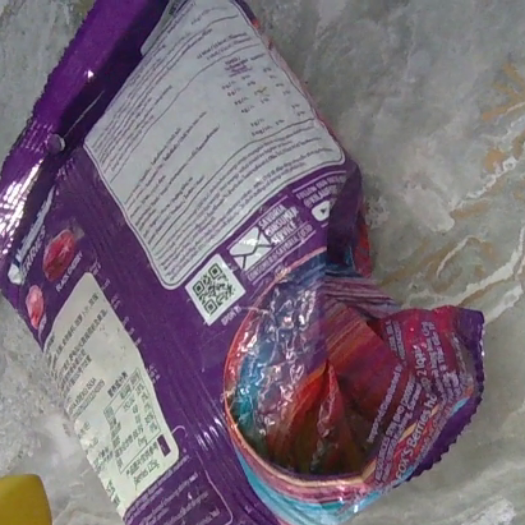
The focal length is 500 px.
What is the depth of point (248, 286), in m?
0.108
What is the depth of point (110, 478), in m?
0.130
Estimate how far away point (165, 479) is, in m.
0.116
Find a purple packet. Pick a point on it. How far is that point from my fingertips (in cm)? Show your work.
Where the fingertips would meet: pixel (296, 496), depth ≈ 9.3 cm
Purple packet: pixel (199, 281), depth ≈ 11.4 cm
Forward = object depth − fingertip depth = 11.4 − 9.3 = 2.1 cm
Right of the fingertips ≈ -2.2 cm
Down from the fingertips ≈ -4.1 cm
Total distance = √(forward² + right² + down²) = √(2.1² + (-2.2)² + (-4.1)²) = 5.1 cm
